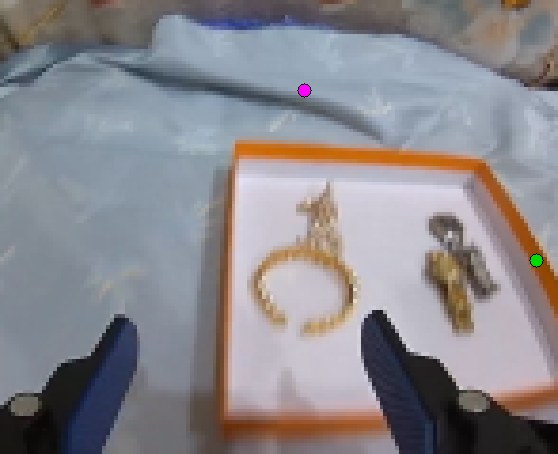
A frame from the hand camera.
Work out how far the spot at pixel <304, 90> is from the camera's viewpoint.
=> Estimated at 36.7 centimeters.
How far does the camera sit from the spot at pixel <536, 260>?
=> About 25.1 centimeters from the camera.
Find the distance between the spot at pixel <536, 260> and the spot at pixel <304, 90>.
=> Estimated: 24.1 centimeters.
